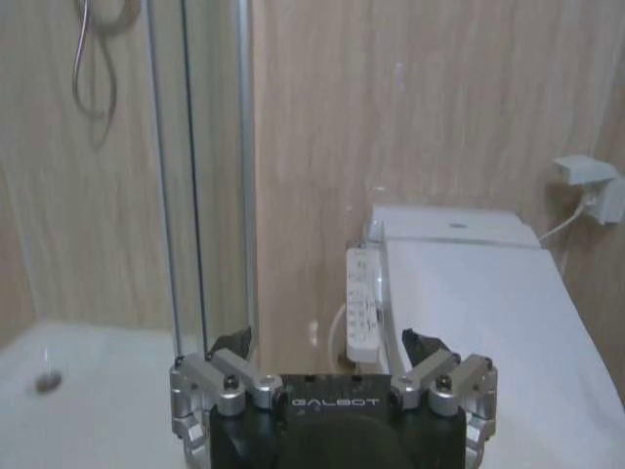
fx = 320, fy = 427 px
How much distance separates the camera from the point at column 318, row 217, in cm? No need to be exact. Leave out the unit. 111
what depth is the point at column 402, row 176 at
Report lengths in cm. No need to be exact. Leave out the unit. 103
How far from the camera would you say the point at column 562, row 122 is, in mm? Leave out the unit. 989
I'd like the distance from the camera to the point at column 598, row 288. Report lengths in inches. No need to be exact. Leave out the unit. 41
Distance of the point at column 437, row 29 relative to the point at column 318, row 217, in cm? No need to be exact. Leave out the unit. 57
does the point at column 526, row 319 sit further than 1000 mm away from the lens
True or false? False.
